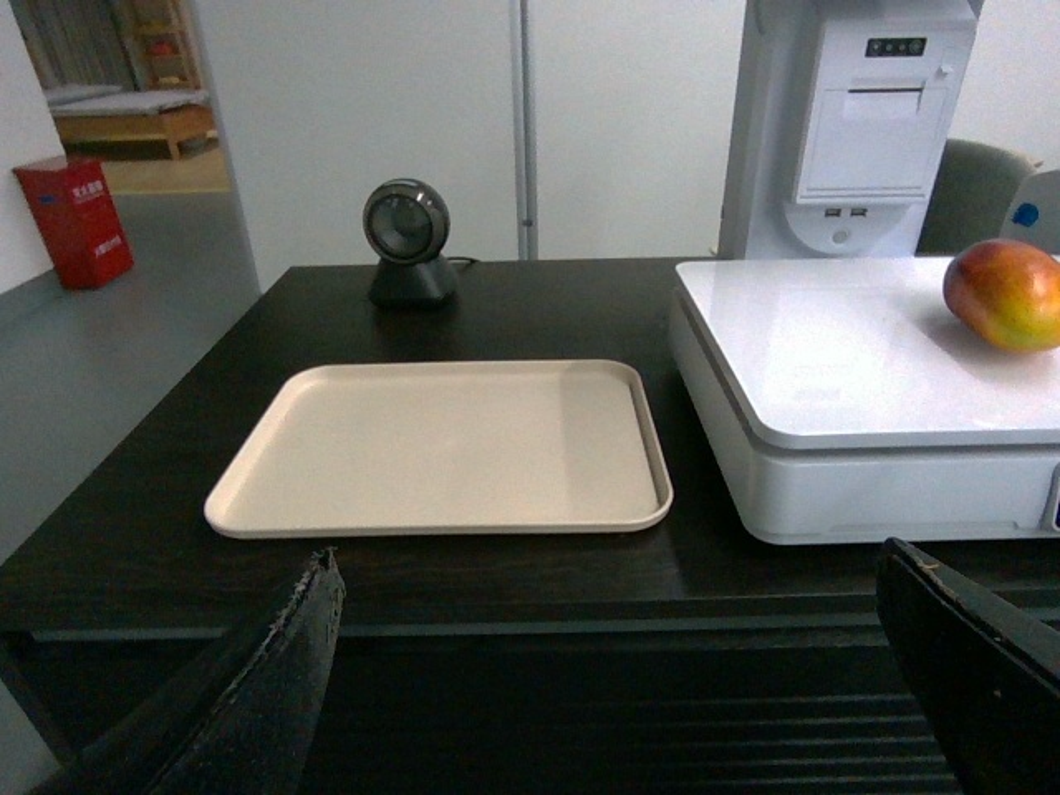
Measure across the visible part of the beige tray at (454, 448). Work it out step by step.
Real size ≈ 30.2 cm
Opposite edges: (239, 452), (658, 445)
Apparent size = √((658 − 239)² + (452 − 445)²) = 419 px
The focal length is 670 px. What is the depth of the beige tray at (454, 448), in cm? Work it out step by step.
Depth = focal length × real size ÷ apparent size = 670 × 30.2 ÷ 419 = 48.3 cm
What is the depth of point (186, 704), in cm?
7.0
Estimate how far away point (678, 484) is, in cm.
45.2
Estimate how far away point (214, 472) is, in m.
0.48
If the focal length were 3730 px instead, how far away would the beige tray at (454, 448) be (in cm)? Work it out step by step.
Depth = focal length × real size ÷ apparent size = 3730 × 30.2 ÷ 419 = 268.8 cm
